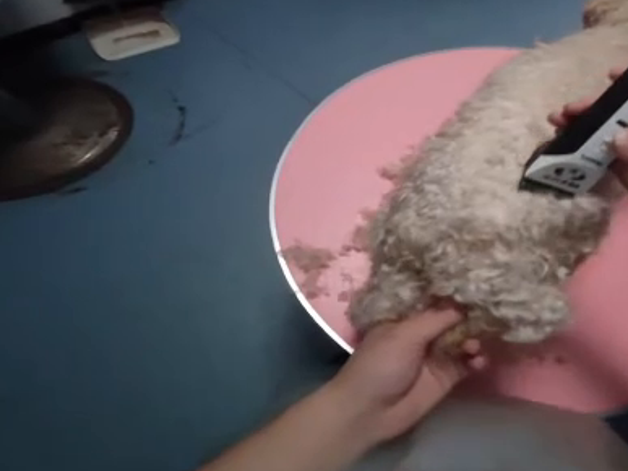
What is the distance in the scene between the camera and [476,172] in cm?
33.2

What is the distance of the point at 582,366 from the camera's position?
2.074ft

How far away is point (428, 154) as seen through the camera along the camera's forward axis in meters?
0.373

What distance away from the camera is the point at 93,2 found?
6.192 feet

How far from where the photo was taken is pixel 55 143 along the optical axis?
1815 millimetres

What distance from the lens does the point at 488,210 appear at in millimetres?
321

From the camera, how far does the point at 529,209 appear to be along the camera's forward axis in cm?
32.0

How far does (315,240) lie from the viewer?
0.720m

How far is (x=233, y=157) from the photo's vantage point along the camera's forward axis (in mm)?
1847
